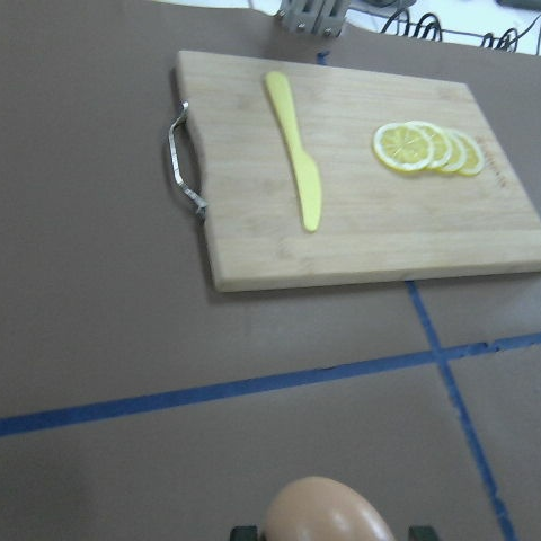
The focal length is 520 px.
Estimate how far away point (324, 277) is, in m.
0.41
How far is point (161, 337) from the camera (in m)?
0.35
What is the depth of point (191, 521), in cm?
29.9
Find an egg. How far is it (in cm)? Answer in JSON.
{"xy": [315, 507], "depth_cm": 16.5}
